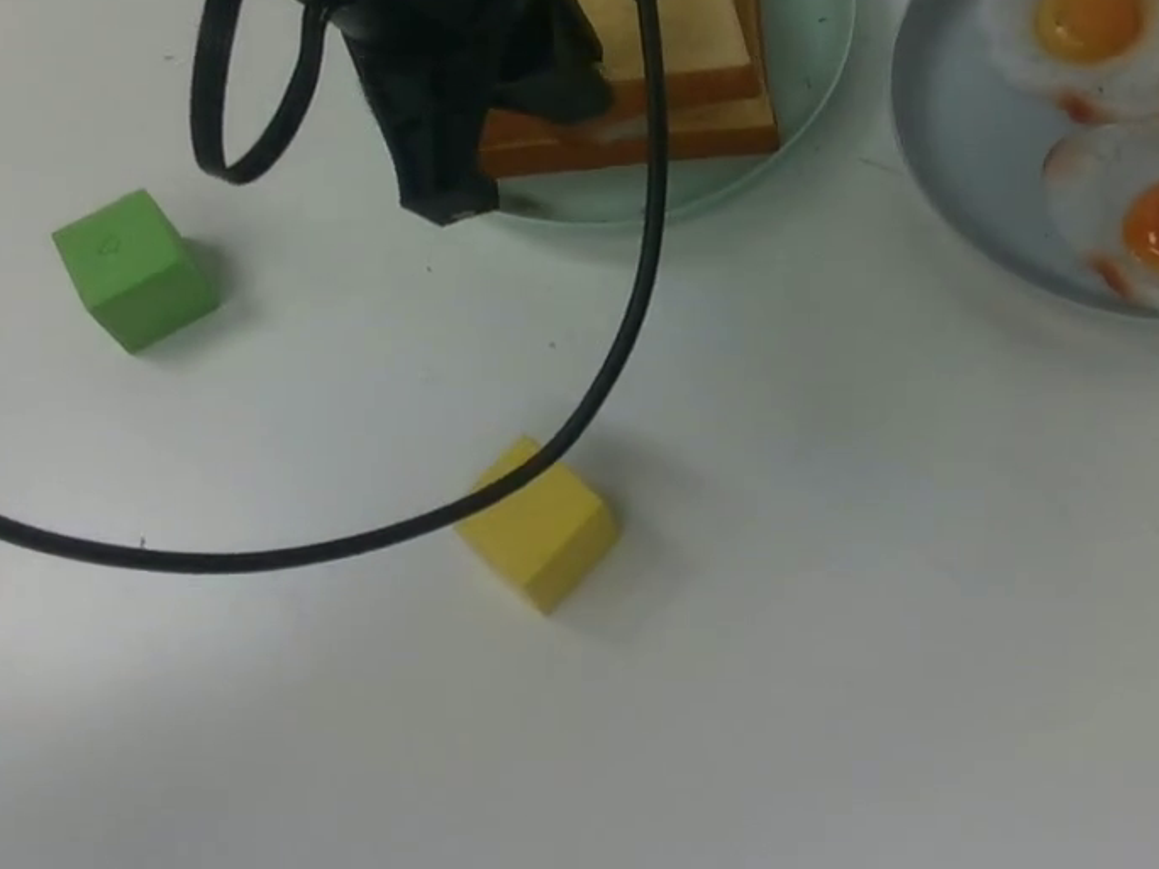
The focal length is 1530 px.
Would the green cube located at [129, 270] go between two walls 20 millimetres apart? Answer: no
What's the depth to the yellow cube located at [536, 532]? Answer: 453 millimetres
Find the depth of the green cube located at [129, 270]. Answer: 503 millimetres
